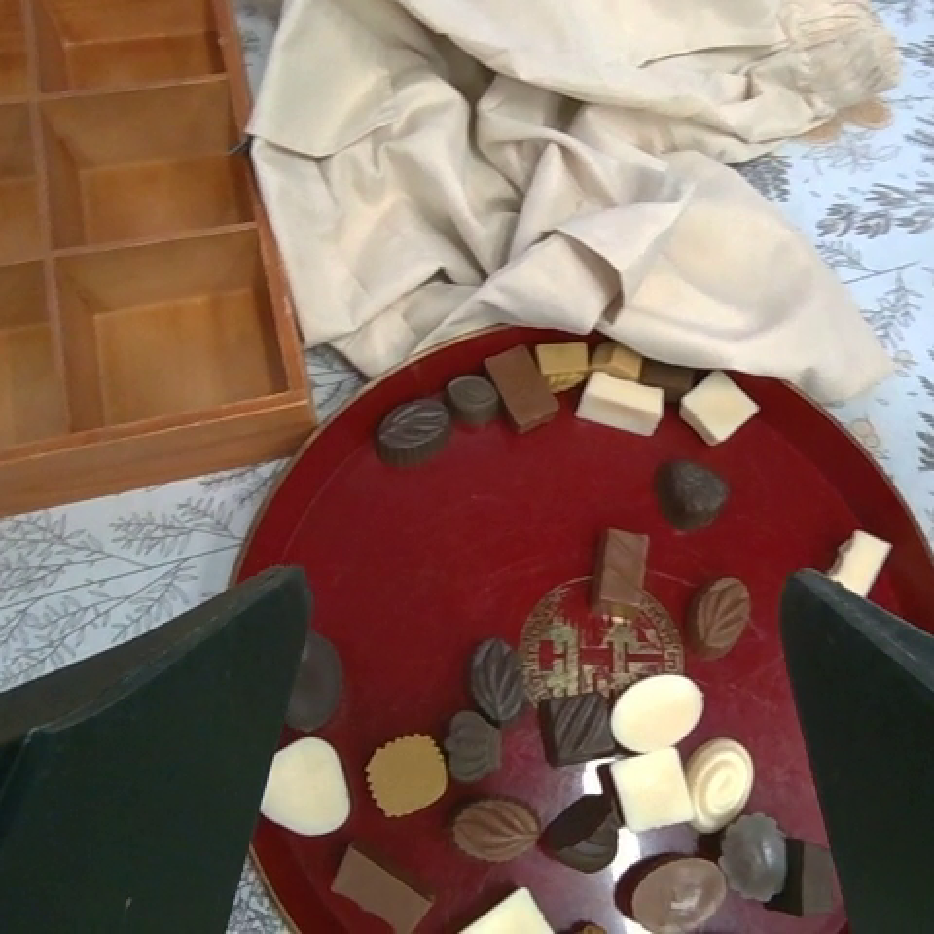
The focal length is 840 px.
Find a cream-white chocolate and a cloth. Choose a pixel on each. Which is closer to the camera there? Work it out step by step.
Cream-white chocolate: at (652, 715), depth ≈ 33.0 cm
Cloth: at (499, 137), depth ≈ 39.7 cm
Depths: 33.0 < 39.7
Closer to the camera: cream-white chocolate
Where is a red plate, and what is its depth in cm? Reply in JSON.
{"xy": [440, 549], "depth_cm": 35.6}
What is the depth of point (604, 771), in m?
0.325
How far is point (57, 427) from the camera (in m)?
0.354
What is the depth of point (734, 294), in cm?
38.8
